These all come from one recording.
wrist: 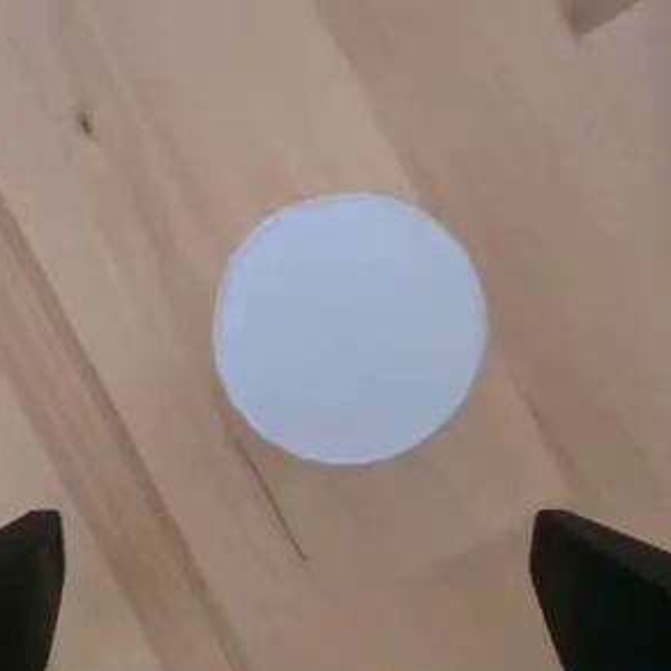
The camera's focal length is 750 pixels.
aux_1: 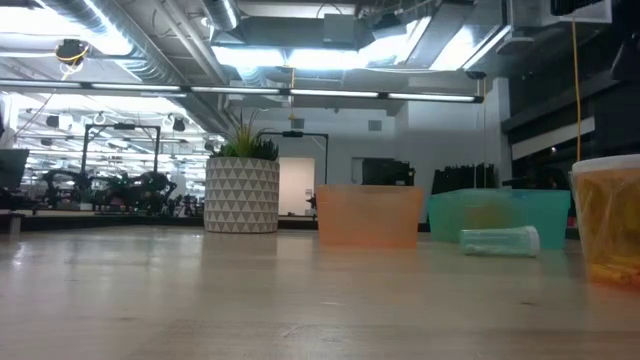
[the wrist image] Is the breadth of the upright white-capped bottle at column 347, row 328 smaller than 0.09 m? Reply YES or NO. YES
